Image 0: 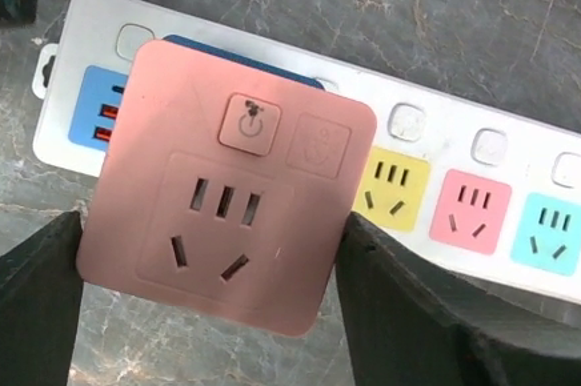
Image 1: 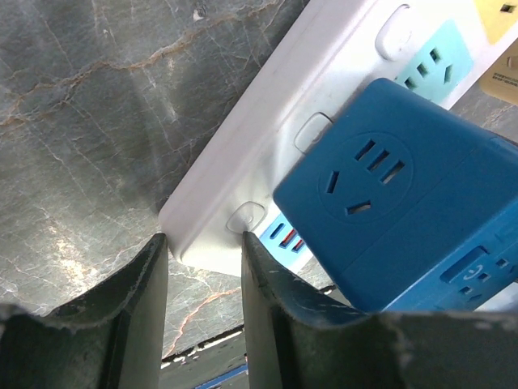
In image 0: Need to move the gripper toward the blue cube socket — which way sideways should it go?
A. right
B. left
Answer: B.
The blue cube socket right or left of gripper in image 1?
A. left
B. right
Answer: B.
